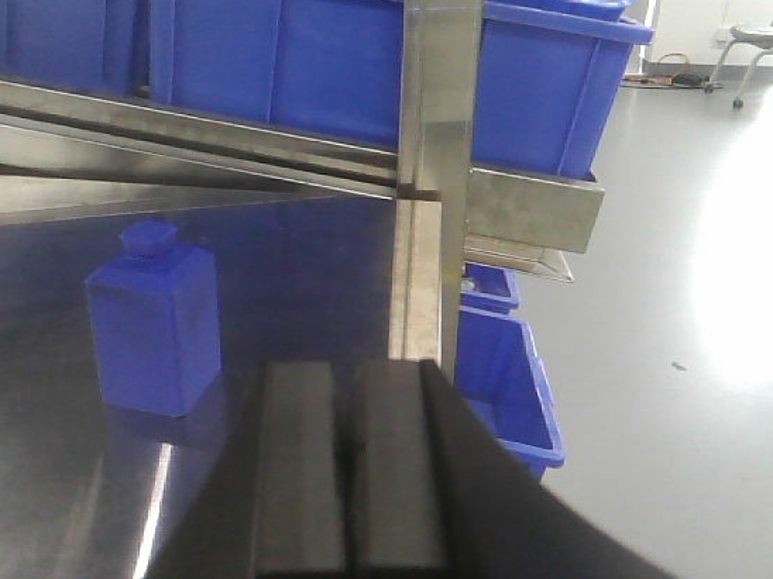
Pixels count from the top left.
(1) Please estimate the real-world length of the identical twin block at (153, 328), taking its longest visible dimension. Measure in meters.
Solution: around 0.095 m
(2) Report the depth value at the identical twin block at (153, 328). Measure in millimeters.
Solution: around 320 mm
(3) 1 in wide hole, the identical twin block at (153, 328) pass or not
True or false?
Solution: false
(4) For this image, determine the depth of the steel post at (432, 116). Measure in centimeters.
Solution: around 58.9 cm
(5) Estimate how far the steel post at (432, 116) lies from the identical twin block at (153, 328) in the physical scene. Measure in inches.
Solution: around 13.5 in
